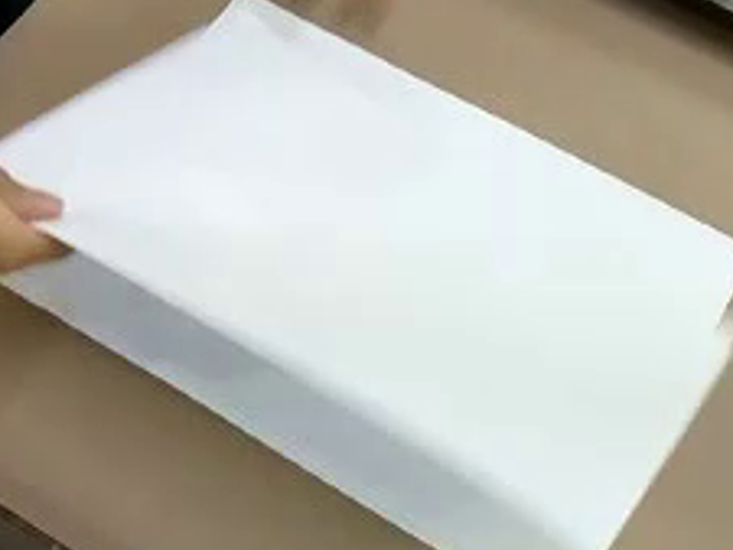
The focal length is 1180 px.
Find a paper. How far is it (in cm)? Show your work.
Pixel: (500, 314)
Opposite edges: (83, 96), (671, 445)
Apparent span = √((671 - 83)² + (445 - 96)²) = 684 px
True span ≈ 32.4 cm
Depth = focal length × true span / apparent span = 1180 × 32.4 / 684 = 55.9 cm
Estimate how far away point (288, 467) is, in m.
0.496
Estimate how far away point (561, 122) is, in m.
0.590
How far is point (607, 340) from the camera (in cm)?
53.8
